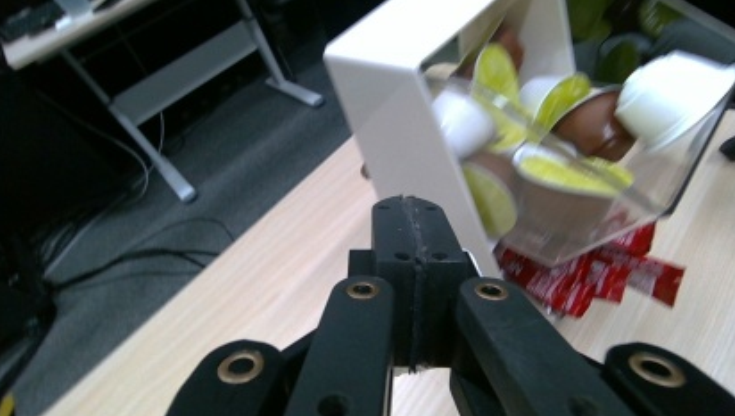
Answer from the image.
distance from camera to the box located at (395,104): 0.200 meters
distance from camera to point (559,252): 0.206 meters
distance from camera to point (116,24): 1.611 meters
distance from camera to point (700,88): 0.185 meters
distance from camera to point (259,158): 1.777 meters
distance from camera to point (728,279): 0.312 meters
